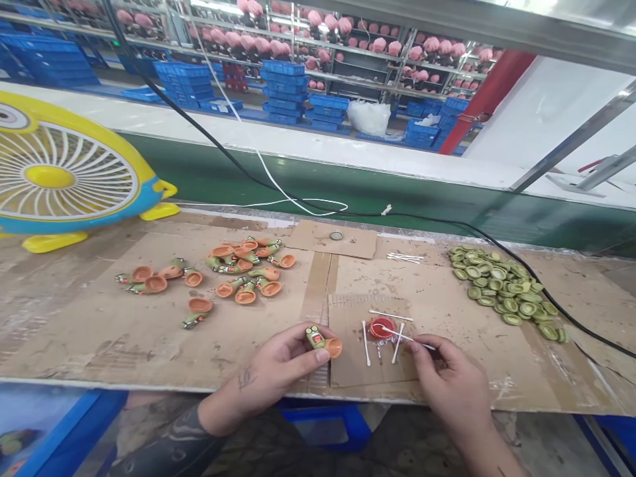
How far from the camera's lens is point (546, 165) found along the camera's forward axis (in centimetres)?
66.9

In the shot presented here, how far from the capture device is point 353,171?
2.531 feet

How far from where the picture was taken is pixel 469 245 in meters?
0.494

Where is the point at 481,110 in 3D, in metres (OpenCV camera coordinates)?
(1.166, -1.208, 1.342)

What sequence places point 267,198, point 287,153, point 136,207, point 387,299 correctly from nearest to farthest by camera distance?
1. point 387,299
2. point 136,207
3. point 267,198
4. point 287,153

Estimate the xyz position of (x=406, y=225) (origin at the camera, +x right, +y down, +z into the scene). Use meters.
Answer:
(0.249, -0.050, 0.550)

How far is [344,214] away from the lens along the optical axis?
0.575 metres

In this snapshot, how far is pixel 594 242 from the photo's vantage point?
0.559 meters

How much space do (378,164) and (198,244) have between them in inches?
29.57

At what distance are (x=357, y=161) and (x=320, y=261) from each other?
2.140 feet

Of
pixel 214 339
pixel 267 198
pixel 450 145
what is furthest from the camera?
pixel 450 145

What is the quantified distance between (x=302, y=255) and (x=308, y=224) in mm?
114

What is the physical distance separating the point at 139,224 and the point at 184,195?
0.151 meters

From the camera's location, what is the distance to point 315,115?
2.930 meters

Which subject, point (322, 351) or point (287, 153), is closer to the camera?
point (322, 351)

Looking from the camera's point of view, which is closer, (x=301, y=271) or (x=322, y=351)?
(x=322, y=351)

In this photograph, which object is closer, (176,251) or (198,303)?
(198,303)

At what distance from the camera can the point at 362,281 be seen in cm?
40.3

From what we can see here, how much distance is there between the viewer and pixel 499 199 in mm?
755

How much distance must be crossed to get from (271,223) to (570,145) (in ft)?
3.366

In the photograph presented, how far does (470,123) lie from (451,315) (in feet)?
6.108

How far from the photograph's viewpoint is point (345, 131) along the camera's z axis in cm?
312.6

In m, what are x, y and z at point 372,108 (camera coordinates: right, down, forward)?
(0.765, -2.403, 2.828)
